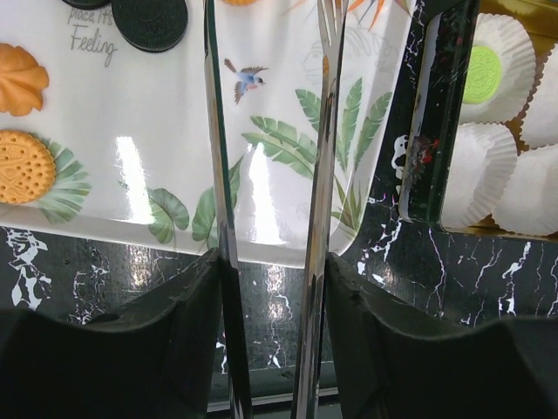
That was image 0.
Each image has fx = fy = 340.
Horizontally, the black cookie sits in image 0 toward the left.
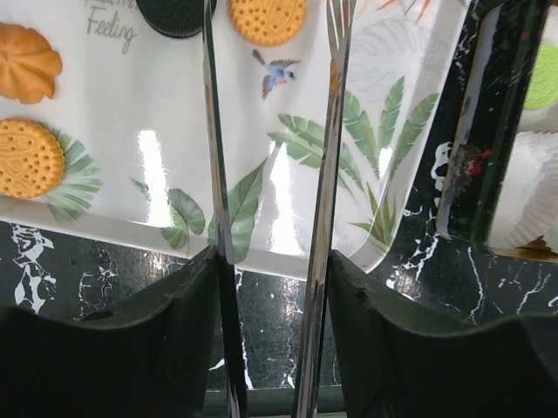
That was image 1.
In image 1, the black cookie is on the left.
